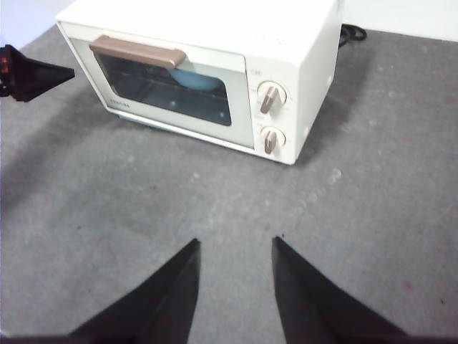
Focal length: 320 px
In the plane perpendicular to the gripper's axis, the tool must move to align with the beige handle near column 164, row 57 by eight centimetres left and six centimetres up.
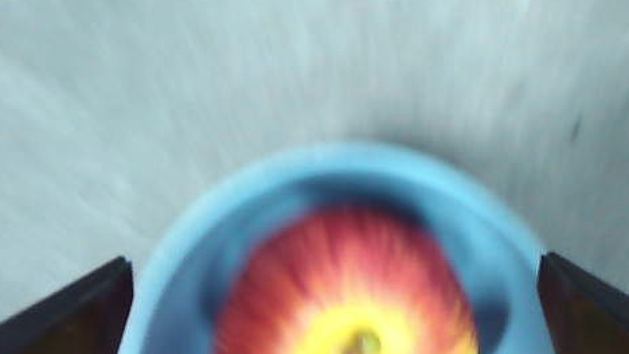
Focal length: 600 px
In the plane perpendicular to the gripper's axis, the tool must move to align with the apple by zero centimetres right and three centimetres down.
